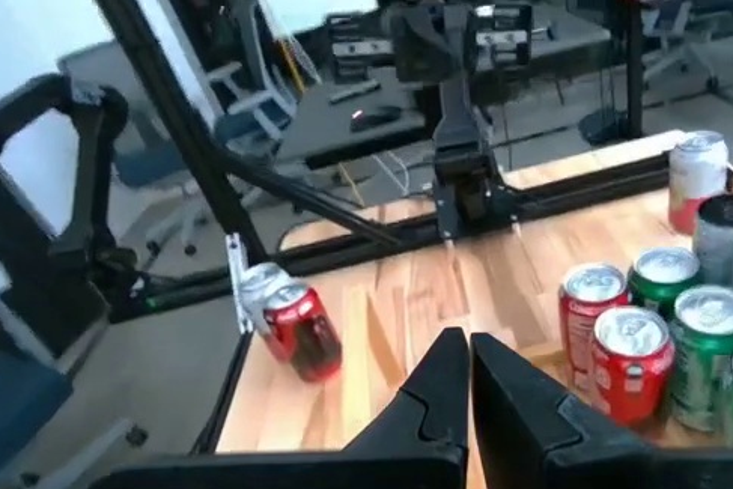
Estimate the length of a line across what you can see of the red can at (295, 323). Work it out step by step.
Real span ≈ 12.3 cm
Edges: (280, 289), (321, 380)
Span in pixels = √((321 - 280)² + (380 - 289)²) = 100 px
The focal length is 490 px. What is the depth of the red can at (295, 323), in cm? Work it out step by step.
Distance from the camera = focal length × real span / span in pixels = 490 × 12.3 / 100 = 60.3 cm
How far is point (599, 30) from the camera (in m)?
1.05
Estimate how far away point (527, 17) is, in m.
0.44
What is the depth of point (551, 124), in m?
3.10
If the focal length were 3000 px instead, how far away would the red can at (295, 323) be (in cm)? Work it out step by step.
Distance from the camera = focal length × real span / span in pixels = 3000 × 12.3 / 100 = 369.0 cm
